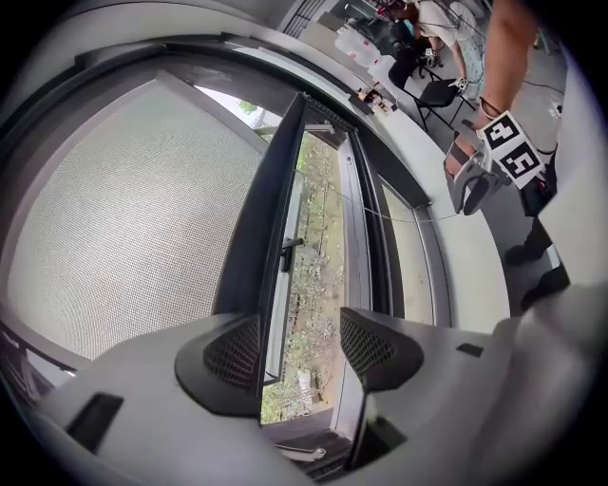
[request] What distance is point (301, 302) from the camera at?
[reply] Along the camera's viewing axis, point (301, 302) is 161.1 cm out.
[request] I want the one farther from the camera, point (416, 308) or point (284, 110).
[reply] Between point (416, 308) and point (284, 110), the object deeper in the scene is point (416, 308).
[request] Report the point-to-point distance between point (249, 131) and point (301, 302).
[reply] Point (301, 302) lies at a distance from point (249, 131) of about 163.6 cm.
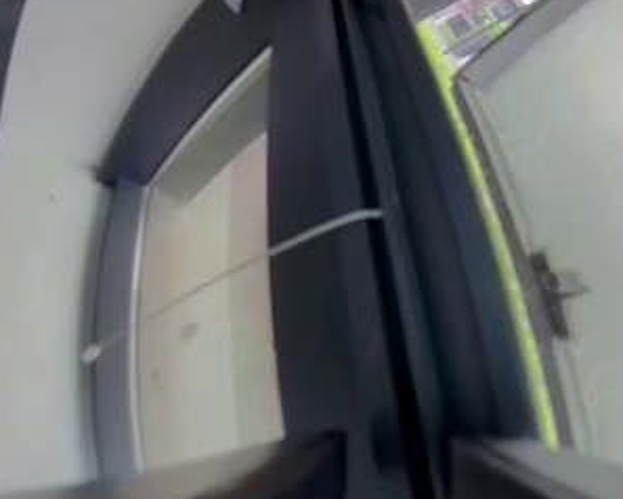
[request] What distance is point (529, 227) from the camera at?
[reply] Along the camera's viewing axis, point (529, 227) is 35.4 cm out.
[request] I want the one farther from the camera, the bar at (338, 237) or point (443, 380).
[reply] Between the bar at (338, 237) and point (443, 380), the object deeper in the scene is the bar at (338, 237).
[request] Report the point-to-point distance between point (598, 437) and the bar at (338, 237).
[reply] The bar at (338, 237) lies at a distance from point (598, 437) of about 40.6 cm.
